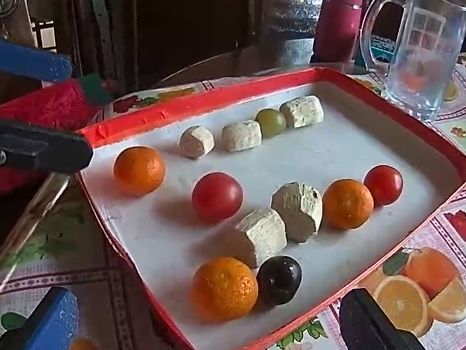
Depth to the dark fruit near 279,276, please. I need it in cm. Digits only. 19.2
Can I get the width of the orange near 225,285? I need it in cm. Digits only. 3.4
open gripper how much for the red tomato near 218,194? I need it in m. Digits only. 0.033
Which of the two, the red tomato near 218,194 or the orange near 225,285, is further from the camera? red tomato
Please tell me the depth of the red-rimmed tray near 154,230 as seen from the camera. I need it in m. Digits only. 0.241
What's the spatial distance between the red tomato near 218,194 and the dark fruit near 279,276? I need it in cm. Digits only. 6.7
